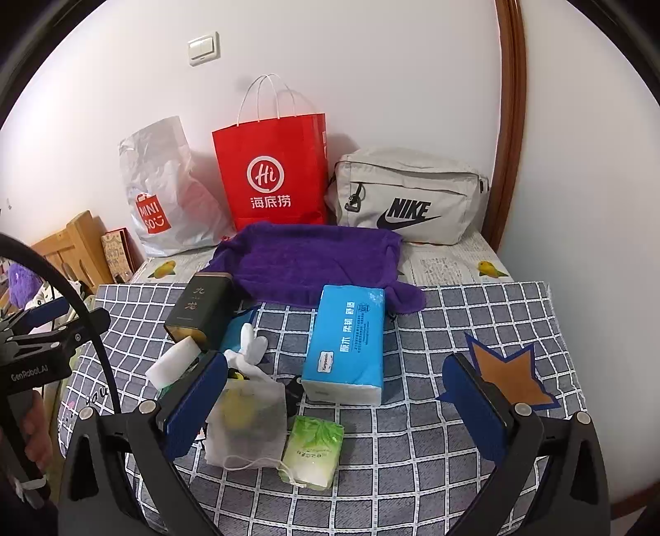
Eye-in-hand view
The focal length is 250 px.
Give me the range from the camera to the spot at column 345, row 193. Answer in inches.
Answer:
Approx. 21.2 inches.
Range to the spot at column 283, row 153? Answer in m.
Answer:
Approx. 0.464 metres.
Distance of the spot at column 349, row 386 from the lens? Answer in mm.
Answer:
Approx. 251 millimetres.
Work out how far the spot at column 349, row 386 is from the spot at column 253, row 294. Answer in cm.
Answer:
Approx. 24.1 centimetres.
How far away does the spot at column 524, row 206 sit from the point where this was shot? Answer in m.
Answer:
Approx. 0.531 metres.
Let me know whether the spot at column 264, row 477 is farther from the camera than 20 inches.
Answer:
No.
